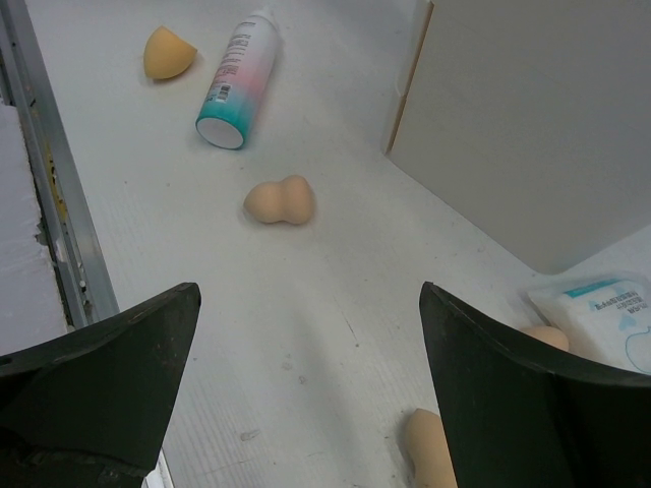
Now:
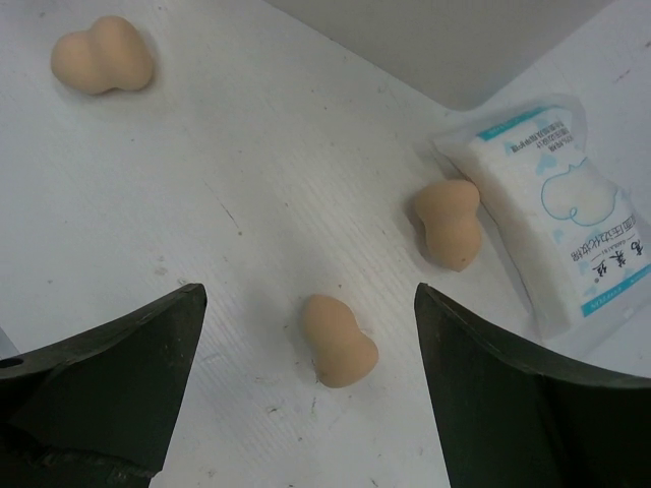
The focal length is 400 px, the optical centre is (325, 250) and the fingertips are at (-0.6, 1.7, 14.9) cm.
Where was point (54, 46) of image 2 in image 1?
[253, 188]
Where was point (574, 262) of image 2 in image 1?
out of view
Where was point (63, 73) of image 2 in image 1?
[253, 206]
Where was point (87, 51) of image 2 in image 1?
[277, 194]
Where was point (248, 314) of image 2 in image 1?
[354, 418]
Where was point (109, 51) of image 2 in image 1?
[292, 195]
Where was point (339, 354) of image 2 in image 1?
[440, 468]
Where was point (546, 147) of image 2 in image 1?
[626, 309]
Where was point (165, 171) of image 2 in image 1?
[304, 285]
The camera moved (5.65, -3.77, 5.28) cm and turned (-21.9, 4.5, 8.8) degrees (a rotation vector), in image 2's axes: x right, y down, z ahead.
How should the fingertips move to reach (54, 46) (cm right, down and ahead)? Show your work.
Match in image 1: (253, 188)
Lens distortion: small
Without the rotation = (253, 188) rotated by (21.9, -4.5, -8.8) degrees = (184, 27)
Disparity in x = 184 − 54 = 130 px
Pixels from centre = 184 − 325 = -141 px
Depth = (focal length × move right − pixels from centre × move ahead) / disparity = (400 × 5.65 − (-141) × 5.28) / 130 = (2260 − (-744.48)) / 130 = 3004.48 / 130 = 23.1 cm
Right of the camera ≈ -15.9 cm
Down from the camera ≈ -12.0 cm
Offset = (right, down, depth) − fingertips = (-15.9, -12.0, 23.1) − (-0.6, 1.7, 14.9) = (-15.3, -13.7, 8.2) cm
Between the fingers? no
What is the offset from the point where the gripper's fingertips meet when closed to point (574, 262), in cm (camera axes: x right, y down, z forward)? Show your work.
Match in image 1: out of view, so can't triangulate
Depth ≈ 22.9 cm
Right of the camera = (x − centre x) × depth / focal length = (574 − 325) × 22.9 / 400 = 14.3 cm
Down from the camera = (y − centre y) × depth / focal length = (262 − 250) × 22.9 / 400 = 0.7 cm
Offset = (right, down, depth) − fingertips = (14.3, 0.7, 22.9) − (-0.6, 1.7, 14.9) = (14.9, -1.0, 8.0) cm
Between the fingers? no
